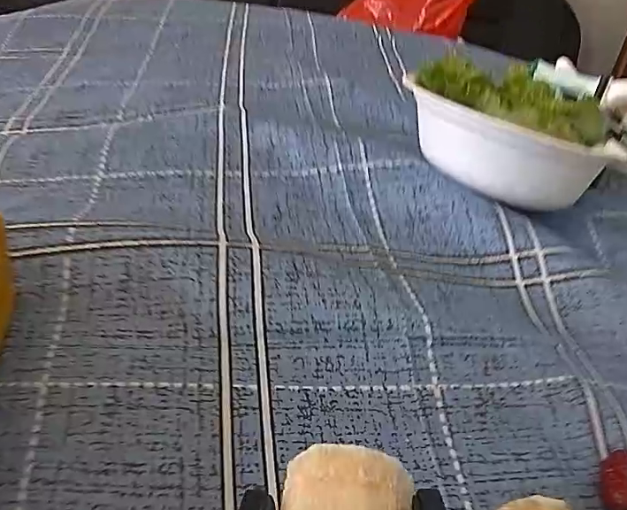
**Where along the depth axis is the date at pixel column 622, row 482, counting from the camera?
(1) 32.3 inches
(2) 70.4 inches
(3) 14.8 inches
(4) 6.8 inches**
(4)

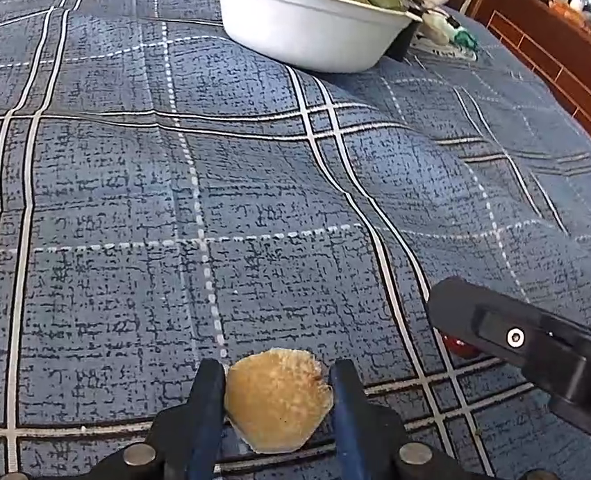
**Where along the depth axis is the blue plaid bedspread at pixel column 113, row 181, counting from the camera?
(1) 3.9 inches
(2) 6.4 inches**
(2)

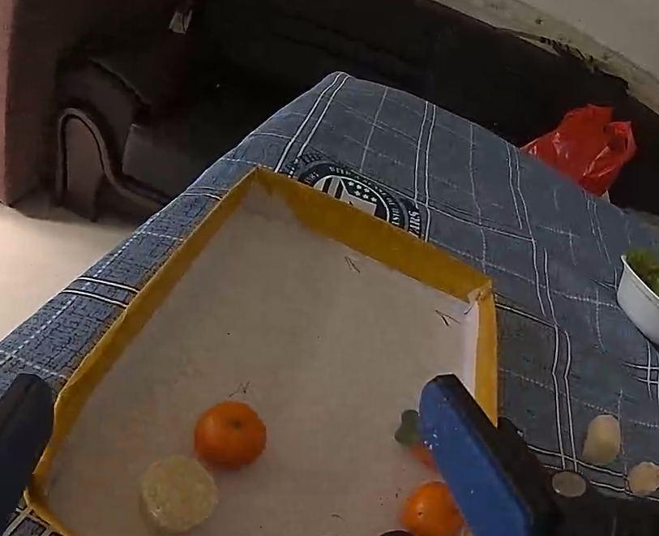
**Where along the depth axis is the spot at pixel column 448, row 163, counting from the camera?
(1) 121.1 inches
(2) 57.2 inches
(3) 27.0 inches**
(3)

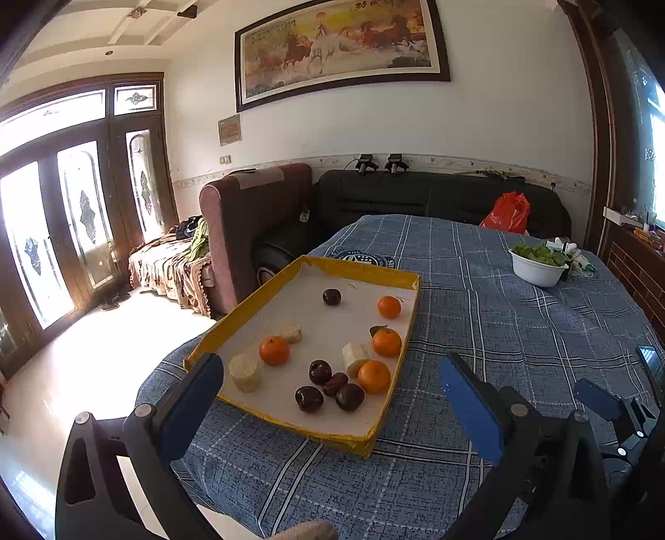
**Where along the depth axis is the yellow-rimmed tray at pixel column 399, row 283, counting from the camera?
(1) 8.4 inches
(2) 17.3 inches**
(2)

